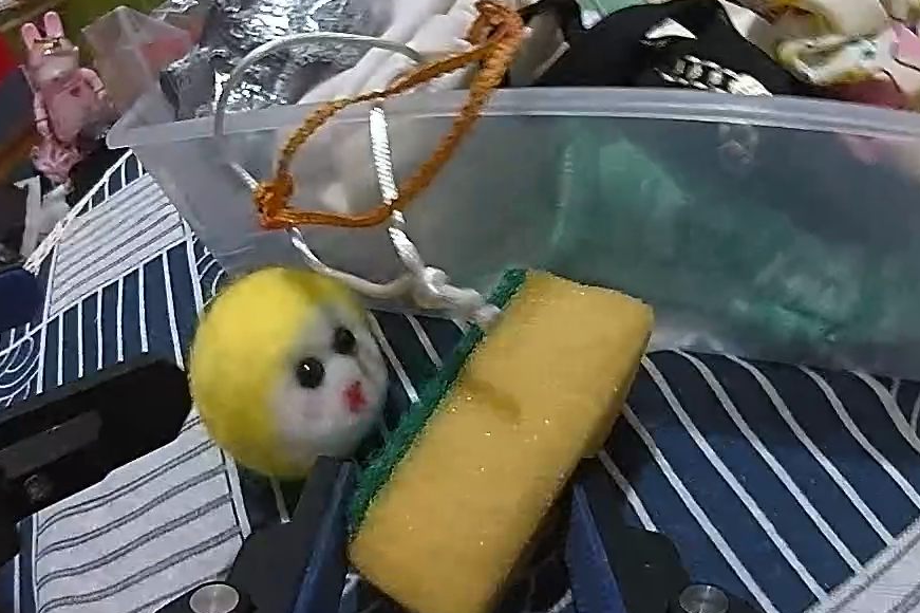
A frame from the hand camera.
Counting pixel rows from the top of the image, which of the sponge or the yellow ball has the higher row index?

The sponge

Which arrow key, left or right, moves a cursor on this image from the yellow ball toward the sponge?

Right

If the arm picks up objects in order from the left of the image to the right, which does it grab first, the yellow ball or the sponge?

The yellow ball

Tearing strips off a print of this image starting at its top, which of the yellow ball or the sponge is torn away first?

The yellow ball

